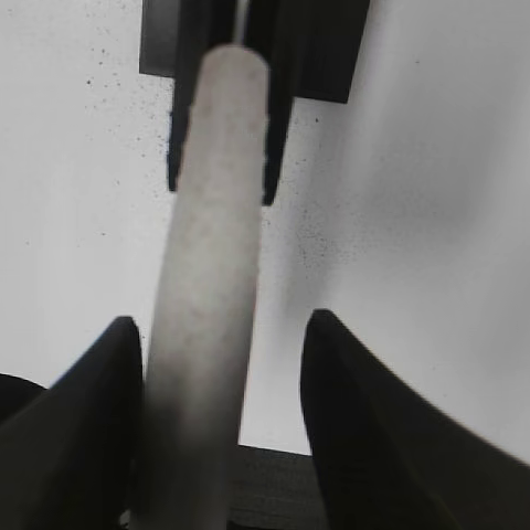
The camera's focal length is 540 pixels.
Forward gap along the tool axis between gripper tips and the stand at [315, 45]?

Still 10.2 centimeters.

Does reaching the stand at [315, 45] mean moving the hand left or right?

Right, no doubt.

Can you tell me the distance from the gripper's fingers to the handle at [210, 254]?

That's about 5.2 centimeters.

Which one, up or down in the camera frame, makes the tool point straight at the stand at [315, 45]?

Move the hand up.

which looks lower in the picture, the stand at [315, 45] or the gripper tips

The gripper tips are lower in the picture.

